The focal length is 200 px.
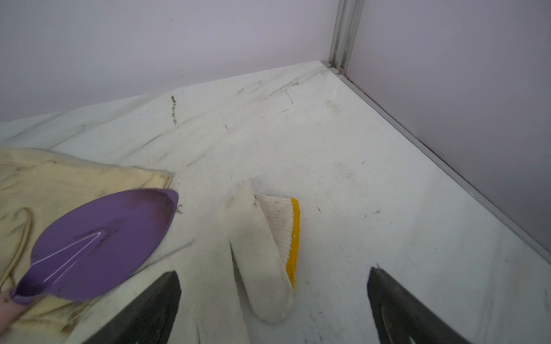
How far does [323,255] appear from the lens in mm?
172

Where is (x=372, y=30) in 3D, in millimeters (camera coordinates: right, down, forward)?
(160, -218, 326)

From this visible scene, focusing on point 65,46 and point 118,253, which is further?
point 65,46

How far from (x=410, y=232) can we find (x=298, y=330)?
0.127 m

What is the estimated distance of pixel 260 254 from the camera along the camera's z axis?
0.155 meters

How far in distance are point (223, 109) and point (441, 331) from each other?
29.2 centimetres

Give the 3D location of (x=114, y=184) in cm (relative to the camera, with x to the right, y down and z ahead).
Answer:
(-16.3, 1.2, 19.9)

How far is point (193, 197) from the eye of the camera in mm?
202

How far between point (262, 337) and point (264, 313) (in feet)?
0.043

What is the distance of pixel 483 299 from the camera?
15.7 centimetres

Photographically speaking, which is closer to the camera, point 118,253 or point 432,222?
point 118,253

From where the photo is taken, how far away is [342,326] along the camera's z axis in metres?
0.144

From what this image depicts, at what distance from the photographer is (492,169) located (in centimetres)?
23.0

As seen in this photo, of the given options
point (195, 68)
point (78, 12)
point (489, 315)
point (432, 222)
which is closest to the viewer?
point (489, 315)

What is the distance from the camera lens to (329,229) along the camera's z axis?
0.609ft

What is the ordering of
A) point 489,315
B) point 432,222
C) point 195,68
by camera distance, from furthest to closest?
point 195,68 > point 432,222 > point 489,315

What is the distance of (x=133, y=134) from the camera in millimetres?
255

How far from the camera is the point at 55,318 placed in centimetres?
13.3

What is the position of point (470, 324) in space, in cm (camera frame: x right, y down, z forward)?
(13.7, 10.1, 14.7)

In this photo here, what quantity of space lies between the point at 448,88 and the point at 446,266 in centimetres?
20.2

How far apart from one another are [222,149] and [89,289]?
161 millimetres
